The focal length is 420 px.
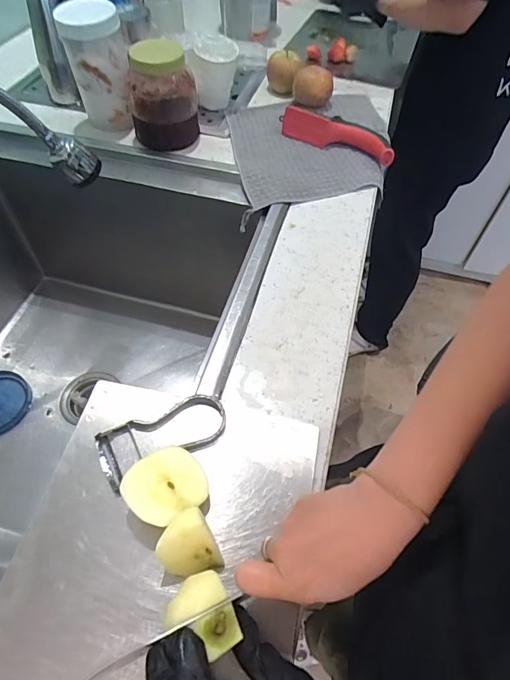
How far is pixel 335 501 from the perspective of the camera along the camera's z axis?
295 mm

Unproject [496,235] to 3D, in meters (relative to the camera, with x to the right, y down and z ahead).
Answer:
(0.775, -0.334, 1.336)

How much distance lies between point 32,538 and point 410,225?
103.2 cm

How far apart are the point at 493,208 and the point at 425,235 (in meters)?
0.328

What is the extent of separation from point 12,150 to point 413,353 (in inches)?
46.82

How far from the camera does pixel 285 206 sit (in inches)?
23.76

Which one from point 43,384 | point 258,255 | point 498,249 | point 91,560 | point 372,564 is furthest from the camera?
point 498,249

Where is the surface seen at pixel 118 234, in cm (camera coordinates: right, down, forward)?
(-25.2, -19.5, 77.0)

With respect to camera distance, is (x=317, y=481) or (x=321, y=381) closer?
(x=317, y=481)

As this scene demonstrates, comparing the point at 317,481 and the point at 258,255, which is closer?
the point at 317,481

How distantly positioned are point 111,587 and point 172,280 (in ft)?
1.951

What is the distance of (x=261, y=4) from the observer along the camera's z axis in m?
0.797

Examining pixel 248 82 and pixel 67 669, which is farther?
pixel 248 82

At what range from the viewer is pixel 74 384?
75.9 cm

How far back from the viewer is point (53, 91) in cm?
74.2

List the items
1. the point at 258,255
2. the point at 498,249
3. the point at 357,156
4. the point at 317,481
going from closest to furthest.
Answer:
the point at 317,481 < the point at 258,255 < the point at 357,156 < the point at 498,249

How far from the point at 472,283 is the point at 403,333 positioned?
0.348 m

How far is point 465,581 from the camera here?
25.5cm

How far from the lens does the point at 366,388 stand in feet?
4.291

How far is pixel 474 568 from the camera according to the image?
246 mm

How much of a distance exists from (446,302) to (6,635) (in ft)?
4.833

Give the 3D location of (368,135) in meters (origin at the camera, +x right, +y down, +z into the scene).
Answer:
(0.181, -0.326, 0.665)

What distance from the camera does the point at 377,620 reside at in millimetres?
358
